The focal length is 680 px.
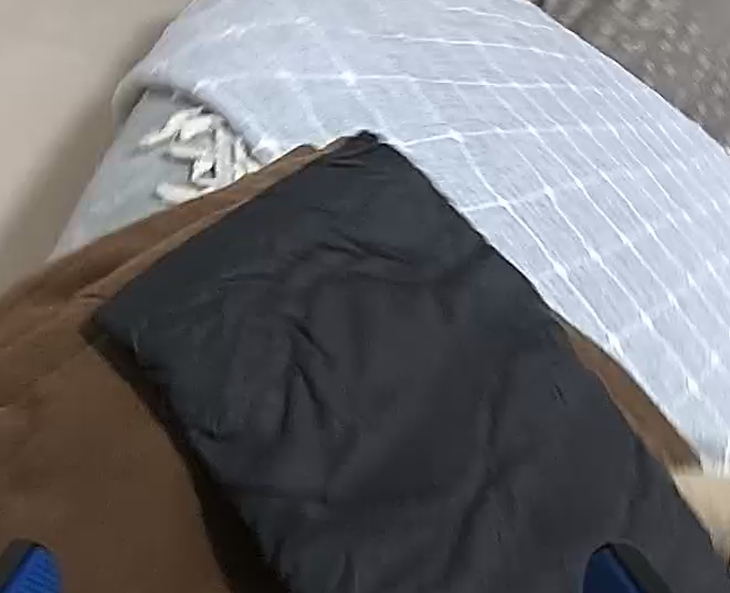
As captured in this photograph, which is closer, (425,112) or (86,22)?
(425,112)

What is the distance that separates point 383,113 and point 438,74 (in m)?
0.127

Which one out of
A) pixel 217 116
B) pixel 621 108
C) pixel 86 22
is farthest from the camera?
pixel 86 22

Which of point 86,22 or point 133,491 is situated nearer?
point 133,491

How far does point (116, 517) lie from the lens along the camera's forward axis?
0.131m

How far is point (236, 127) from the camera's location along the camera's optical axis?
1.358ft

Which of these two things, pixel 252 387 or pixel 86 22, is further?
pixel 86 22

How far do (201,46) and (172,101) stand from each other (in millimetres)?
71

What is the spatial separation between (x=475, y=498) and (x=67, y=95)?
1.041m

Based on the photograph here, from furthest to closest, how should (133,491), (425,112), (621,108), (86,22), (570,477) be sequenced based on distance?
(86,22) > (621,108) > (425,112) > (570,477) > (133,491)

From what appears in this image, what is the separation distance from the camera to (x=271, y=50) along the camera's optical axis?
49.7 cm

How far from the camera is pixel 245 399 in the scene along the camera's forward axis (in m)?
0.153

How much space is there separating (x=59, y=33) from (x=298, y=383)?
118.6 cm

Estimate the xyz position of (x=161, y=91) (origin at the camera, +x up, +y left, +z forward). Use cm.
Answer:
(14.3, 13.5, 43.3)

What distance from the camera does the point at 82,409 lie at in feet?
0.461

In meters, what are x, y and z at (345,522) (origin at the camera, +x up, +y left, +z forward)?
(-0.050, 0.004, 0.146)

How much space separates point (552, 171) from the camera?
0.623 m

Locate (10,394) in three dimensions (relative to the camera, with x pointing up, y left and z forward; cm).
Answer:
(-2.1, 8.0, 13.7)

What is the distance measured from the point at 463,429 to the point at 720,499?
19.7 centimetres

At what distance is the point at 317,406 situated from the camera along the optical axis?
159 mm

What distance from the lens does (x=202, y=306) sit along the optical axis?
0.162m

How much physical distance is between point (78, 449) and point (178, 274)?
5.2 cm

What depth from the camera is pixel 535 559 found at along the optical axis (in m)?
0.161
